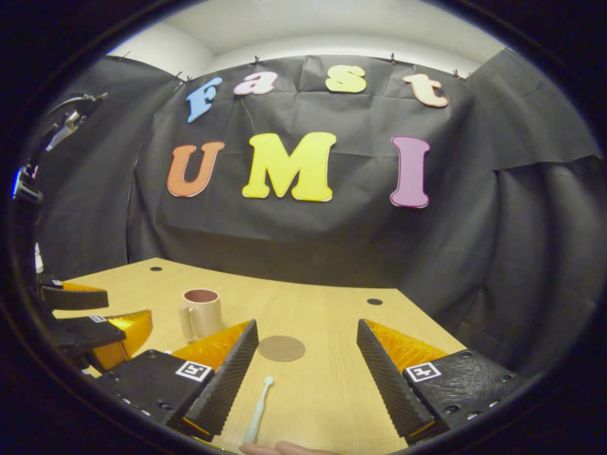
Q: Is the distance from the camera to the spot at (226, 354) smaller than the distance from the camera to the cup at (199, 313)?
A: yes
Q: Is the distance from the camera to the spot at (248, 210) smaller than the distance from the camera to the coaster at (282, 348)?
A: no
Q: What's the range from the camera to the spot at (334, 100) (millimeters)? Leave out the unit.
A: 771
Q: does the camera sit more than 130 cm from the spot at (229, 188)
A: no
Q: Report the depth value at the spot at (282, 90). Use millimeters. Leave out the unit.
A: 813
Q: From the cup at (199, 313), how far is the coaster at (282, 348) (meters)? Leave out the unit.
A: 0.190
